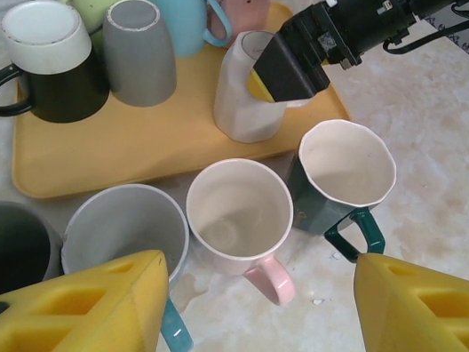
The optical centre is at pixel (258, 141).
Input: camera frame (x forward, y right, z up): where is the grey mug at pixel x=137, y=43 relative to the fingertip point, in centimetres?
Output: (25.4, -12.2, 13.3)
